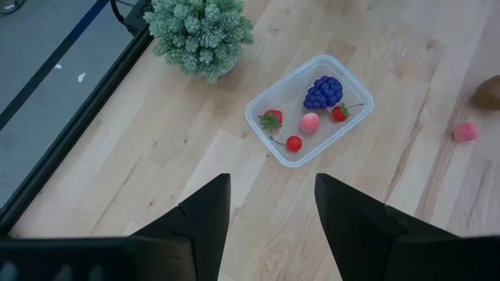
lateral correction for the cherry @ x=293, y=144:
right
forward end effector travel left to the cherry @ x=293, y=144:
27 centimeters
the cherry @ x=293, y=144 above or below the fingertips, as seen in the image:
above
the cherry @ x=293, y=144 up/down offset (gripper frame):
down: 8 centimeters
